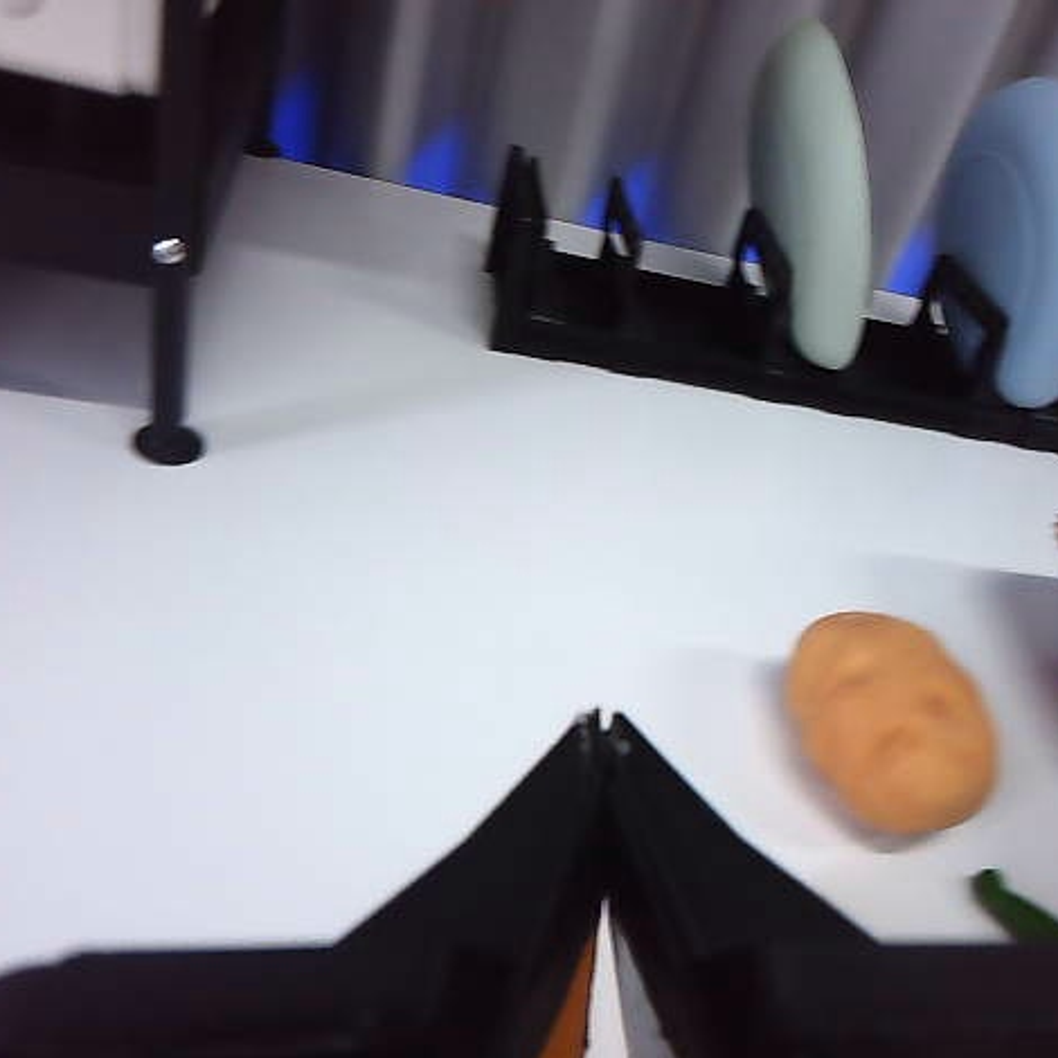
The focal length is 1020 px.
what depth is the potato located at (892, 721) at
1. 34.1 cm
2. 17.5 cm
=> 1.
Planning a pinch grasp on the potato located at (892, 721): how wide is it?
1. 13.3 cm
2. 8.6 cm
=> 2.
